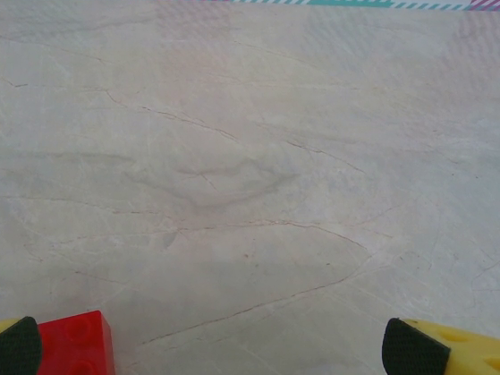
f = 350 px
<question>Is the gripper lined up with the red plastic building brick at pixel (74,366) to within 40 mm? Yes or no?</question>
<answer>no</answer>
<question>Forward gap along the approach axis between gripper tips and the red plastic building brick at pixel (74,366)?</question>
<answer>Approx. 18 mm.</answer>
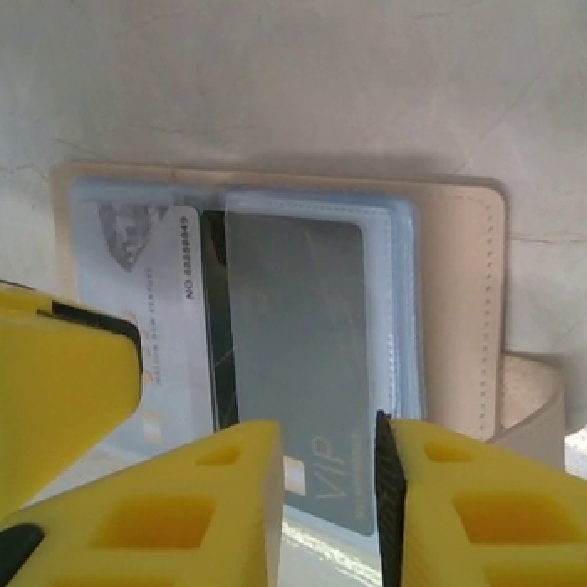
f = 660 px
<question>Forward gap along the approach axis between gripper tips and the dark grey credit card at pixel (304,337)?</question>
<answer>Approx. 78 mm.</answer>
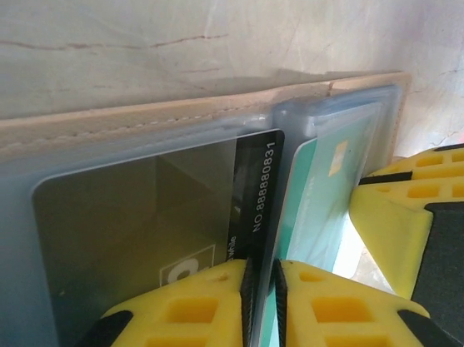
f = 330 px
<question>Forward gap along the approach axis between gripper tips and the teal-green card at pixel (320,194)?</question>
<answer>Approx. 17 mm.</answer>
